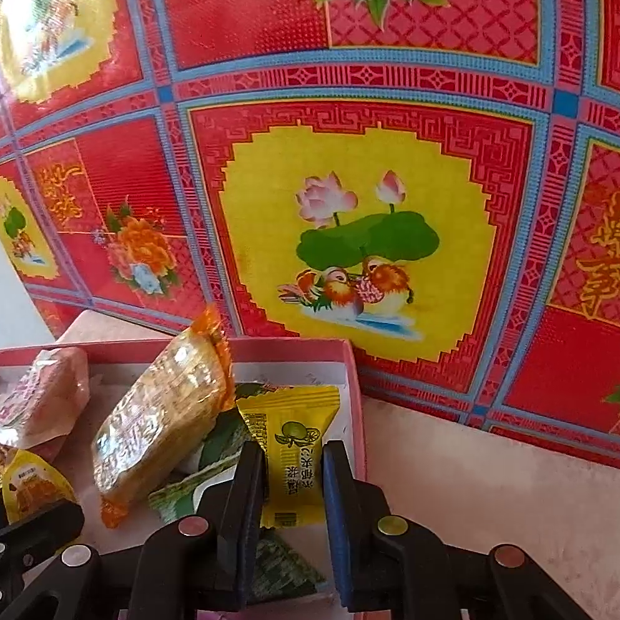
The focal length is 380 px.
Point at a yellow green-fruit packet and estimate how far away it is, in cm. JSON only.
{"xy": [289, 420], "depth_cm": 11.9}
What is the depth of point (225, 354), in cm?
15.1
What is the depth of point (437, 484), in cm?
16.2
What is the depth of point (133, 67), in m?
0.119
